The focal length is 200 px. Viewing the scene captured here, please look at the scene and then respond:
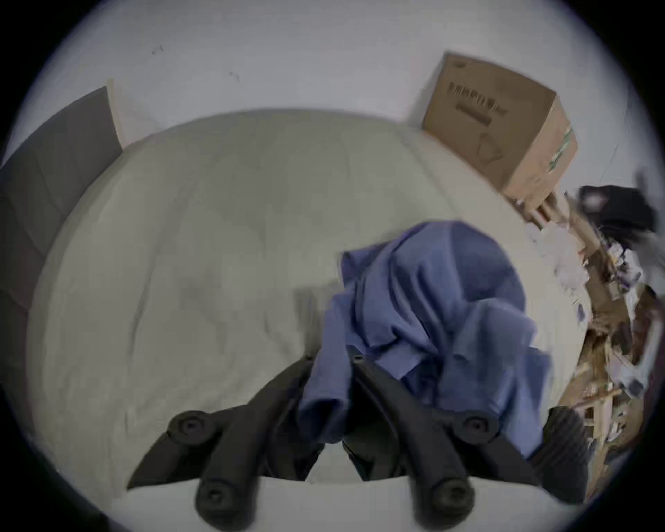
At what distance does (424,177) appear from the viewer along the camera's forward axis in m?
0.43

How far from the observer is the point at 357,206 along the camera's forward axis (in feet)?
0.98

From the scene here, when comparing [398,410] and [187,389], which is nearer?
[398,410]

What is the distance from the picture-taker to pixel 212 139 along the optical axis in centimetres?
41.0

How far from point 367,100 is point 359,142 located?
1.583 feet

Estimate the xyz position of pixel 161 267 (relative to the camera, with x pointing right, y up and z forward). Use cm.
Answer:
(-20.9, -0.1, 18.2)

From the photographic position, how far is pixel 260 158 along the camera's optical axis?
1.157ft

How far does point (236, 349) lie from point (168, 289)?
110mm

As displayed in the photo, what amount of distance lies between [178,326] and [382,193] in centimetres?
36.4

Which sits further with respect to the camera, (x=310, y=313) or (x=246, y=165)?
(x=246, y=165)

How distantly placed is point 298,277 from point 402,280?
0.355ft

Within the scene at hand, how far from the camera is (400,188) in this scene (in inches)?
14.29

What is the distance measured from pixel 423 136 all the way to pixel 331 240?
93.0cm

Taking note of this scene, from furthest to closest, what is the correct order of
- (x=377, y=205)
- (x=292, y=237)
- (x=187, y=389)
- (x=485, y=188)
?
(x=485, y=188), (x=377, y=205), (x=292, y=237), (x=187, y=389)

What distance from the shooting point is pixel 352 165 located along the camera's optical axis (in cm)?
38.6

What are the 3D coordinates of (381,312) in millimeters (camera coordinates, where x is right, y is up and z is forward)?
(40, -37, 155)

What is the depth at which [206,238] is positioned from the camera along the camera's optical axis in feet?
0.71

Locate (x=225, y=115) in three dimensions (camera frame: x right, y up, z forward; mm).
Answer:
(-448, 632, 582)

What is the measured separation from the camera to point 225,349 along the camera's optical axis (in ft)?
0.50

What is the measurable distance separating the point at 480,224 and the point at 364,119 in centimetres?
71.9

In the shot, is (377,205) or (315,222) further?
(377,205)

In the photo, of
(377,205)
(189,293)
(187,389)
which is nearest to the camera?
(187,389)

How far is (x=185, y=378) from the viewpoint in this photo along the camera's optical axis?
127 mm
